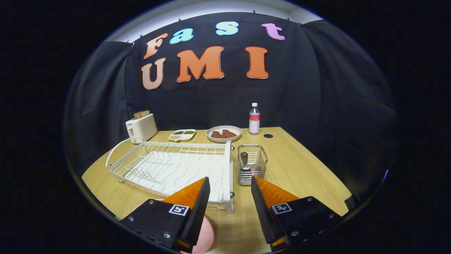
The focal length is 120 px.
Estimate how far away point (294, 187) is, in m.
0.24
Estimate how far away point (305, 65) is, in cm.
56.9
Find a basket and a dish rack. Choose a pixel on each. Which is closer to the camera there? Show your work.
Basket: pixel (252, 164), depth ≈ 23.9 cm
Dish rack: pixel (169, 165), depth ≈ 34.7 cm
Depths: 23.9 < 34.7
Closer to the camera: basket
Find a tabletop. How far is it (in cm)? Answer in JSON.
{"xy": [303, 165], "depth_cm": 31.5}
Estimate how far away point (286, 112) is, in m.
0.72
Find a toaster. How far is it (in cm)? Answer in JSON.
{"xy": [141, 128], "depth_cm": 50.0}
